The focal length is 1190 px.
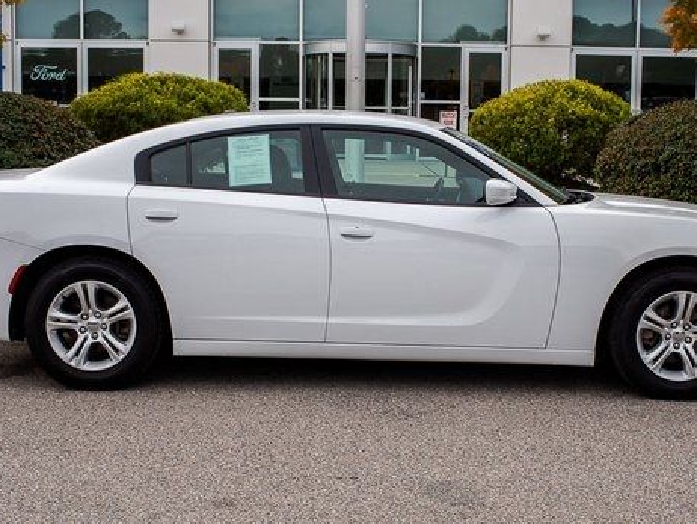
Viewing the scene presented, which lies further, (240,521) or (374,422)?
(374,422)

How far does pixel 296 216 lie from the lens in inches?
259

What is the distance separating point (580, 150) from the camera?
14364 millimetres

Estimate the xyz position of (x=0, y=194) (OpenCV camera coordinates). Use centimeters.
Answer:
(-196, -38, 672)

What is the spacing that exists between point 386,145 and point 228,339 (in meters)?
1.43

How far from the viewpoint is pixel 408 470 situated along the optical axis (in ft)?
17.4

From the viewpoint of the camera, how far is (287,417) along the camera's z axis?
245 inches

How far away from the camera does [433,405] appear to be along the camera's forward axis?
6484mm

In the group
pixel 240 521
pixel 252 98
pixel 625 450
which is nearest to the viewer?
pixel 240 521

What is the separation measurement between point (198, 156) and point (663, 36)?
19732 millimetres

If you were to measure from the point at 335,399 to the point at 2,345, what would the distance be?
8.92 ft

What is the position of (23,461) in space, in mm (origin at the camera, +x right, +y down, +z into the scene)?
(-1478, 905, 5412)

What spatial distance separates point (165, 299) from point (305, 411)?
3.39 ft

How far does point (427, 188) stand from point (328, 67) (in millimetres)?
17426

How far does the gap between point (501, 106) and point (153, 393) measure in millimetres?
8930

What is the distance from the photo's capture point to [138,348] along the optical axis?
6.62m

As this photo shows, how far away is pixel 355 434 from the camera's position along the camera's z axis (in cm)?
591

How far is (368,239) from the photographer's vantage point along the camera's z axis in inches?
257

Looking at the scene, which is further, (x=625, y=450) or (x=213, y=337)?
(x=213, y=337)

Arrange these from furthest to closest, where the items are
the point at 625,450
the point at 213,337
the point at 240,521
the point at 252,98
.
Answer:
the point at 252,98 > the point at 213,337 > the point at 625,450 > the point at 240,521

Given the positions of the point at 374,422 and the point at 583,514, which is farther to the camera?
the point at 374,422

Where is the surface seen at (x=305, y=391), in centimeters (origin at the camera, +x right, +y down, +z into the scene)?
(-25, 74, 680)

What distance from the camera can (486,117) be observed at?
48.6 ft
